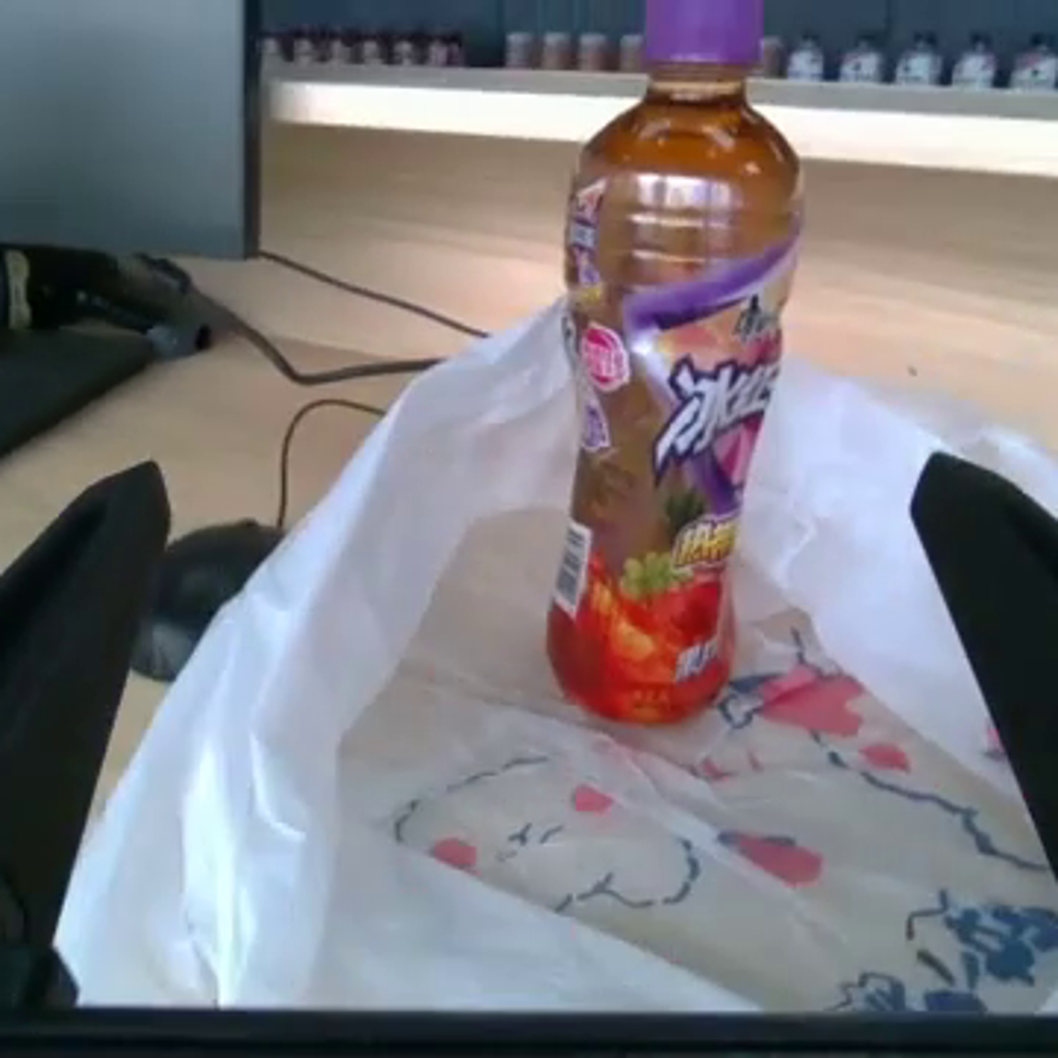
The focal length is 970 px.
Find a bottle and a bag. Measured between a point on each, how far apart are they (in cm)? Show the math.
Bottle: at (674, 412), depth ≈ 27.3 cm
Bag: at (659, 794), depth ≈ 30.6 cm
Gap in the image plane ≈ 11.8 cm
Depth gap = 30.6 - 27.3 = 3.3 cm
Total distance = sqrt(gap in the image plane^2 + depth gap^2) = sqrt(11.8^2 + 3.3^2) = 12.3 cm
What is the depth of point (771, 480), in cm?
37.6
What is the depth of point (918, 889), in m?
0.276
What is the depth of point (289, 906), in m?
0.223
